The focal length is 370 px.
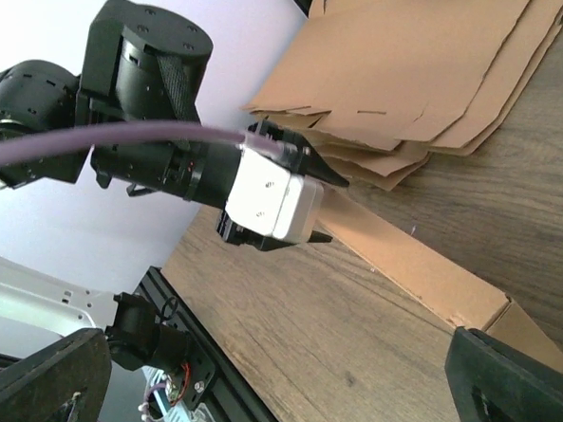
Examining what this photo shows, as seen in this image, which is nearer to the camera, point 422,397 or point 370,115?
point 422,397

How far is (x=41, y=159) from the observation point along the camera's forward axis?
0.241 meters

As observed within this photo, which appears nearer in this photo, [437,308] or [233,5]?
[437,308]

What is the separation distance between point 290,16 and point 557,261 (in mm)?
815

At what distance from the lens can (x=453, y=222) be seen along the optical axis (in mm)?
389

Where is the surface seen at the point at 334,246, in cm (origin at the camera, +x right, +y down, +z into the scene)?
(6.9, 4.6, 48.5)

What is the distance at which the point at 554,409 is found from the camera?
0.065 meters

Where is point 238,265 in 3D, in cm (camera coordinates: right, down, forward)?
(-7.0, 8.9, 60.8)

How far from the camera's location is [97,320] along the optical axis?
0.456m

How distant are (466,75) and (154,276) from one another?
0.682 metres

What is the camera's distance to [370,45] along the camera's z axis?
65.5 cm

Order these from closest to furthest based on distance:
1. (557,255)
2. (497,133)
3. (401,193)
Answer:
(557,255) → (497,133) → (401,193)

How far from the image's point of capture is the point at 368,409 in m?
0.349

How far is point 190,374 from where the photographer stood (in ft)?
1.749

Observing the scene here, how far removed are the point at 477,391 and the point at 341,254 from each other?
15.11 inches

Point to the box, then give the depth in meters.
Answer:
[426, 264], 0.245 meters

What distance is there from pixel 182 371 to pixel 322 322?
9.80 inches

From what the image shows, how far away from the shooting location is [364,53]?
657mm
